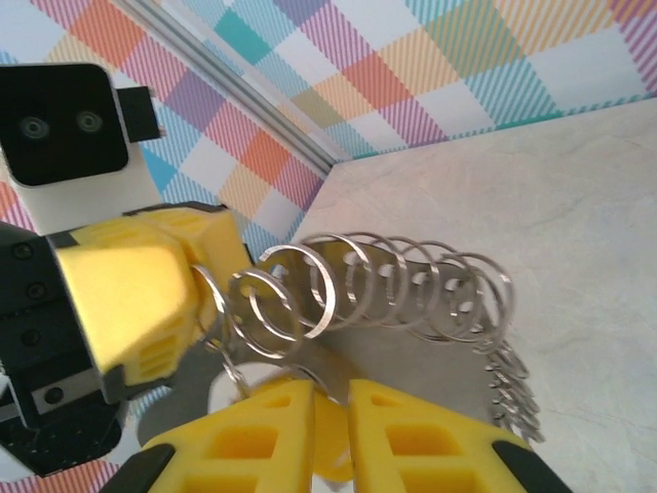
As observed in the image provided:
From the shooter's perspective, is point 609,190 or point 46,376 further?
point 609,190

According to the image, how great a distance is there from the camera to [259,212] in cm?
85.6

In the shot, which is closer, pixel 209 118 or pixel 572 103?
pixel 572 103

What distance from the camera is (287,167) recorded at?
885mm

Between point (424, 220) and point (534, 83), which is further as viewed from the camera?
point (424, 220)

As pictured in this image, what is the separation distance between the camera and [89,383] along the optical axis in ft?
0.503

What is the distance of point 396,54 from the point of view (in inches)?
21.04

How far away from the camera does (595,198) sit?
37.8 cm

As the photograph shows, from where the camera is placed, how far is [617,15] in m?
0.361

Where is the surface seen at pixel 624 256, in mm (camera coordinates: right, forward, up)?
(249, 330, -7)

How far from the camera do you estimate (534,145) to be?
0.473m

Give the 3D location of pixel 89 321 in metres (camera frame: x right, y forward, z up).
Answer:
(-0.058, 0.099, -0.018)

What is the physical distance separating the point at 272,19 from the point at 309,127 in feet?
0.861

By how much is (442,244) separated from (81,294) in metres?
0.431

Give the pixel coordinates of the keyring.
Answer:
[411, 308]

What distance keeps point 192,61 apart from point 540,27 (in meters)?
0.600

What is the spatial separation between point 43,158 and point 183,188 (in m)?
0.652

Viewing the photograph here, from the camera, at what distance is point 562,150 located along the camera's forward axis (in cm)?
43.7
